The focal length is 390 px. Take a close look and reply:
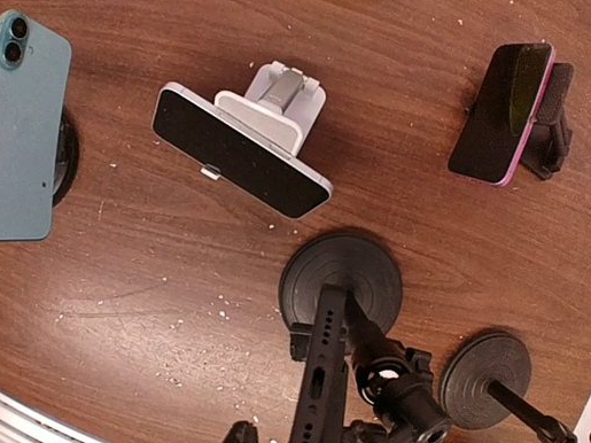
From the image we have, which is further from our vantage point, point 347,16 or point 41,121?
point 347,16

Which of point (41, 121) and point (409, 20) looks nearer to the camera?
point (41, 121)

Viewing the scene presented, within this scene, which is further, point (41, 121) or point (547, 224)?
point (547, 224)

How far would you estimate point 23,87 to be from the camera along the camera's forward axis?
7.72 inches

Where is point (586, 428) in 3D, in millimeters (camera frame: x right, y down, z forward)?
(397, 278, 372)

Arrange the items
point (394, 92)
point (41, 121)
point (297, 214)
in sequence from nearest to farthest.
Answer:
point (41, 121), point (297, 214), point (394, 92)

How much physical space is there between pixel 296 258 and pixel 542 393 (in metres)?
0.338

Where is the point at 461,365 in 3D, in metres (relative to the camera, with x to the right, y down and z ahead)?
(0.164, 0.141, 0.341)

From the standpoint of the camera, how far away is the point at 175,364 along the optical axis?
34.2 centimetres

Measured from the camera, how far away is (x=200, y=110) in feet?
0.840

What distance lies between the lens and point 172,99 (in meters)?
0.255

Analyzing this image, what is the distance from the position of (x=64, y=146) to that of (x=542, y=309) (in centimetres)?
51.9

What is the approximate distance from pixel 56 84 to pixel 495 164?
34.1 cm

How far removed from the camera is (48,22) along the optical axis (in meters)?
0.328

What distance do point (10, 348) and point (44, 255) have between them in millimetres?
121

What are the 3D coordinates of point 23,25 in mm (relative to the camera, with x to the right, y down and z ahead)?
(-172, -125, 184)

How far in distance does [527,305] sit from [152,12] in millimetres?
495

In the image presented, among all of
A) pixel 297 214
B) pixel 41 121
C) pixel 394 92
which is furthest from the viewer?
pixel 394 92

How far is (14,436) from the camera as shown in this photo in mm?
330

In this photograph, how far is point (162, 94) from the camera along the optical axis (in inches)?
10.00

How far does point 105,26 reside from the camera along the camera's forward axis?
0.333m

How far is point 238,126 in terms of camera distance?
0.260 m

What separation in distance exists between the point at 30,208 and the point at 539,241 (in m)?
0.459
